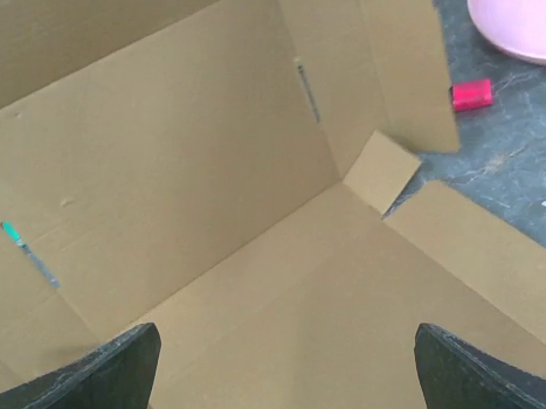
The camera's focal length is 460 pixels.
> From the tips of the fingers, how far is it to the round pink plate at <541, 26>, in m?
It's 0.427 metres.
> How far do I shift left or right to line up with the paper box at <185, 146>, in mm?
78 millimetres left, more or less.
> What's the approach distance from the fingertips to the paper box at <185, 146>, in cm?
21.8 centimetres ahead.
